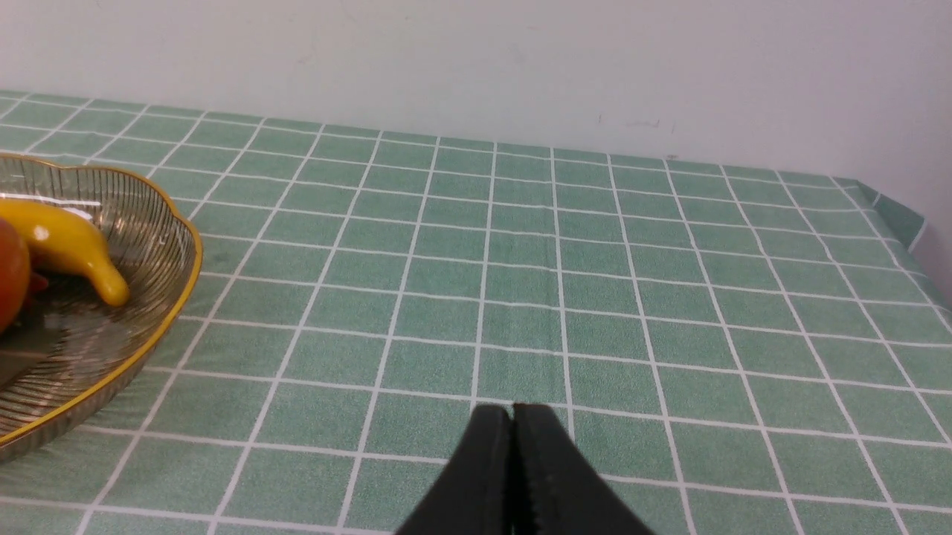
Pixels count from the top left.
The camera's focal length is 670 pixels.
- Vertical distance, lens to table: 24.5 cm
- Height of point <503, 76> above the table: 5.6 cm
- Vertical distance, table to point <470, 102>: 3.1 cm
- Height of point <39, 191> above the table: 2.7 cm
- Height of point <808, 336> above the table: 0.0 cm
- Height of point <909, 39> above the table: 11.8 cm
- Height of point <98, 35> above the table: 5.3 cm
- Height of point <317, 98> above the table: 2.0 cm
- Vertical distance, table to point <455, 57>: 6.7 cm
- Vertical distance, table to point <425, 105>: 2.4 cm
